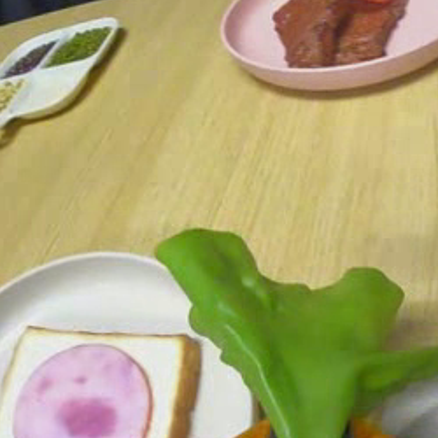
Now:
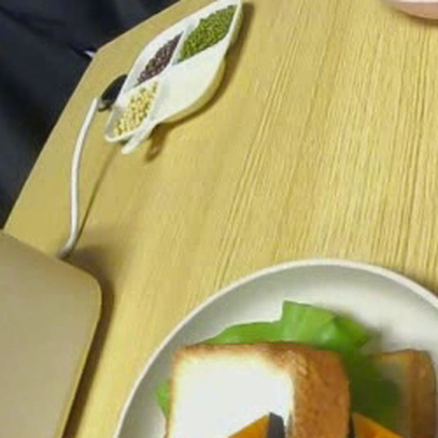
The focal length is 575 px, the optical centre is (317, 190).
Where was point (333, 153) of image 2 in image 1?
[155, 176]
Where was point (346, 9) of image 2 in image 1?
[202, 57]
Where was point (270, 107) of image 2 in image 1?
[113, 127]
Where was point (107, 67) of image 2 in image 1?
out of view
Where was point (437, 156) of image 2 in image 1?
[236, 194]
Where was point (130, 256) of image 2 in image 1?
out of view
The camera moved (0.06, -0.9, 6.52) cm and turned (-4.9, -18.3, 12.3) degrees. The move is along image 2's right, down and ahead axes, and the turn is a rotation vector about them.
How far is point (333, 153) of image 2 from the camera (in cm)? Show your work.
In image 1: (155, 176)
Lens distortion: too large to triangulate
Estimated depth ≈ 33.5 cm
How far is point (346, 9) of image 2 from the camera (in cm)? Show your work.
In image 1: (202, 57)
Lens distortion: too large to triangulate
Estimated depth ≈ 42.3 cm
